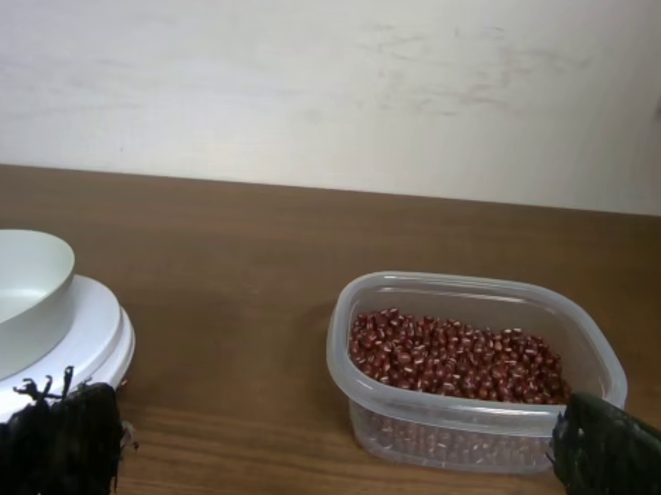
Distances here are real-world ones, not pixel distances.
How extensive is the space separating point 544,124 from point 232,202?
40.4cm

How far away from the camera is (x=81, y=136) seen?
24.76 inches

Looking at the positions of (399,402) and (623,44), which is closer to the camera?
(399,402)

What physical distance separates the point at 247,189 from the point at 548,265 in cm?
38.2

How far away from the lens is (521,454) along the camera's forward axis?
25.0cm

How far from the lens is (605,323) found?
396 mm

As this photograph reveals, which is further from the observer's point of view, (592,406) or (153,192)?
(153,192)

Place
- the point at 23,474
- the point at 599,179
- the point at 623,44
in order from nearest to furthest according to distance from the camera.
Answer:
the point at 23,474
the point at 623,44
the point at 599,179

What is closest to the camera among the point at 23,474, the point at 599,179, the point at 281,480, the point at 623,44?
the point at 23,474

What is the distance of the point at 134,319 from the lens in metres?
0.377

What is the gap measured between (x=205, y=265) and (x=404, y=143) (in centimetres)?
30.2

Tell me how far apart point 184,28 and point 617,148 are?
1.838 feet

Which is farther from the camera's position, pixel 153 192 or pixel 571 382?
pixel 153 192

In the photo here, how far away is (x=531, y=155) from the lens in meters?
0.584

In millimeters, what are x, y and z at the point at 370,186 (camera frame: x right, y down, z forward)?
(55, -83, 626)

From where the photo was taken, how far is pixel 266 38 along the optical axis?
54.8 centimetres

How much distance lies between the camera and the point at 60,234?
0.492 meters

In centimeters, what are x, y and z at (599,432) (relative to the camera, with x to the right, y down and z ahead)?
(4.9, 3.3, 8.1)

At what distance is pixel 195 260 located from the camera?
460 millimetres

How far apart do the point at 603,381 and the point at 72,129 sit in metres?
0.669

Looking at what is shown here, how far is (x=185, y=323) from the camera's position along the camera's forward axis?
37.5 centimetres

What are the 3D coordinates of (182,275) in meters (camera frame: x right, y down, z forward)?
(-0.138, 0.026, 0.434)

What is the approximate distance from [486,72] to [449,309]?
35.7 cm
